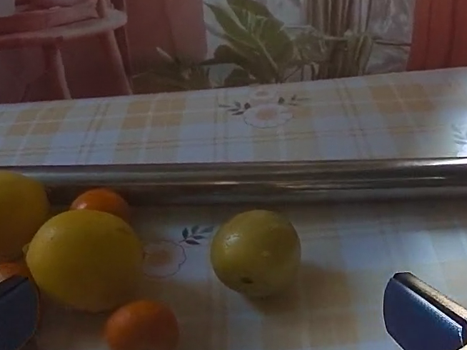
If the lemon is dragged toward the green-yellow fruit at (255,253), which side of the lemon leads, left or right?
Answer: Right
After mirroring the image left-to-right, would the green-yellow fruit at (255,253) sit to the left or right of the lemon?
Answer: Left
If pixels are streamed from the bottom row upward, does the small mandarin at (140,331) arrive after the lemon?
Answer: No
